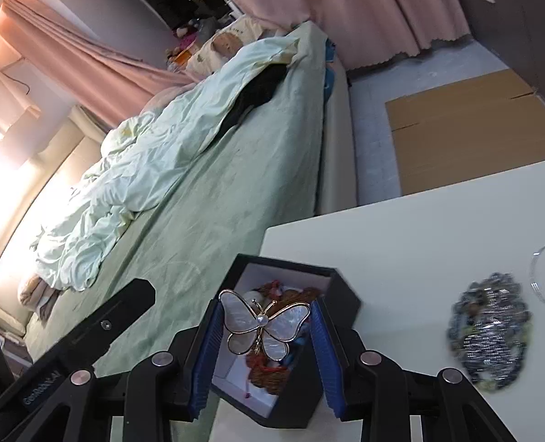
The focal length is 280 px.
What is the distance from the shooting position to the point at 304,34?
41.05 inches

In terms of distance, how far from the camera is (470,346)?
5.44 inches

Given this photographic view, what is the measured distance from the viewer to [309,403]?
0.175 metres

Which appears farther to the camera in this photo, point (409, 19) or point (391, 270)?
point (409, 19)

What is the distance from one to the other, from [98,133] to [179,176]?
6.652ft

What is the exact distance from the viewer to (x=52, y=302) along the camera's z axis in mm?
973

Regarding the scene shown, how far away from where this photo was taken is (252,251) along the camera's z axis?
0.366 meters

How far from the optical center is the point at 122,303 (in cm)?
13.1

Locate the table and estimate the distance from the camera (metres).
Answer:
(401, 241), 0.235 metres

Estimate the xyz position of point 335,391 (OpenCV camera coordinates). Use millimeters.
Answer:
(18, 48, 68)

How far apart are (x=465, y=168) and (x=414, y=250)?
0.727 meters

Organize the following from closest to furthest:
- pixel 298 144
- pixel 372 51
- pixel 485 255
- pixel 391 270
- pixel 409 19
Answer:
pixel 485 255 → pixel 391 270 → pixel 298 144 → pixel 409 19 → pixel 372 51

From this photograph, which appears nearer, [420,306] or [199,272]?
[420,306]

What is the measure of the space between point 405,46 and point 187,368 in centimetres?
167.5

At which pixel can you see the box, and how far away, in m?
(337,291), 0.189 m

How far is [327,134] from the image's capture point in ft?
2.498

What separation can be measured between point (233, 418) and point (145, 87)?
211.1 cm

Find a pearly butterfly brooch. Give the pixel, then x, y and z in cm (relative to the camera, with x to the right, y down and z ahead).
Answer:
[262, 325], at (-0.5, 5.0, 13.0)

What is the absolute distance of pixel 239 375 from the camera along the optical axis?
23.6 cm

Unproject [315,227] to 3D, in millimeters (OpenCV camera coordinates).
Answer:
(47, 7, 311)
